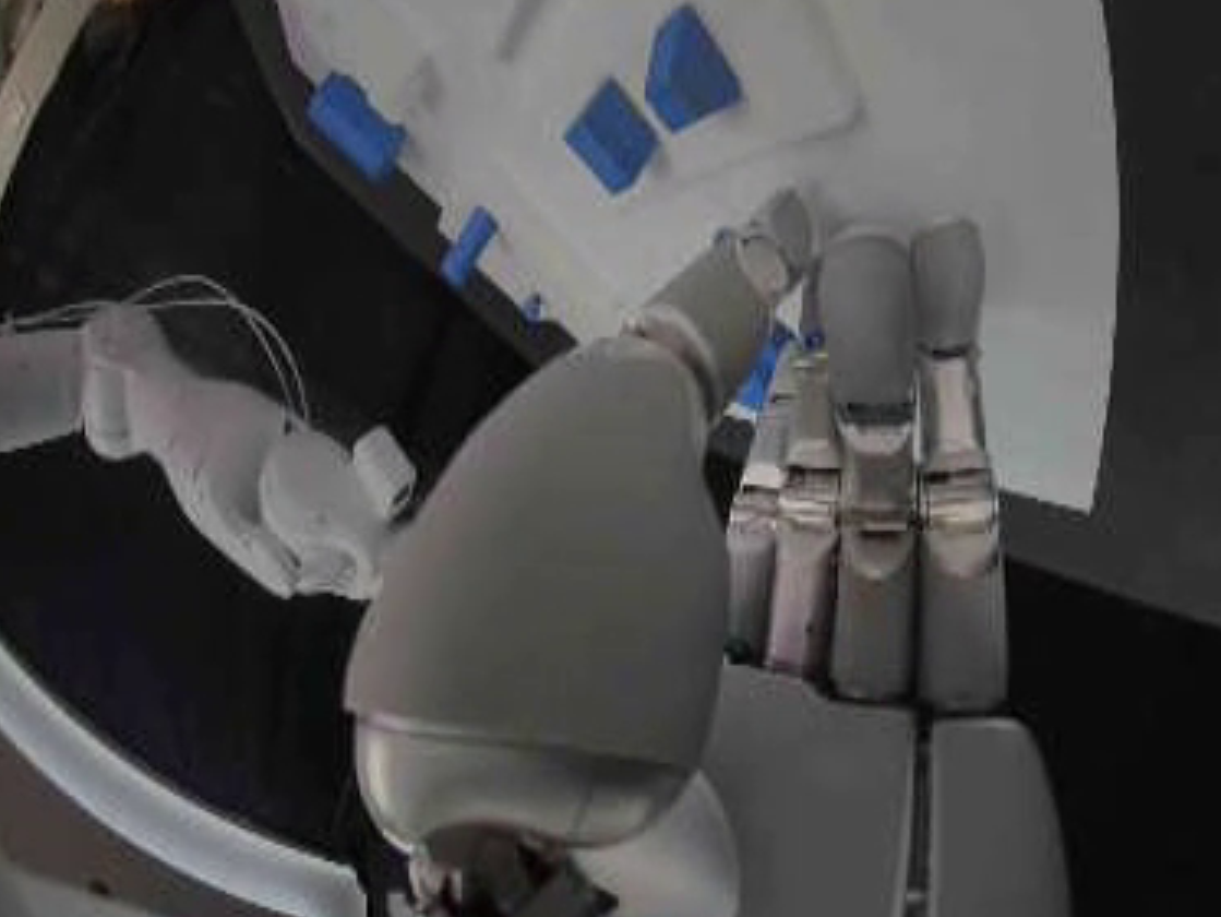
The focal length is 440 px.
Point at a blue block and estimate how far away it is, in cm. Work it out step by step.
Pixel: (689, 76)
Endpoints: (659, 30), (708, 116)
Apparent size = √((708 - 659)² + (116 - 30)²) = 99 px
Real size ≈ 1.9 cm
Distance from the camera = focal length × real size / apparent size = 440 × 1.9 / 99 = 8.4 cm
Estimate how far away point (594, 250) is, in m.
0.223
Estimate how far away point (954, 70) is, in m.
0.069
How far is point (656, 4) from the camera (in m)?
0.084
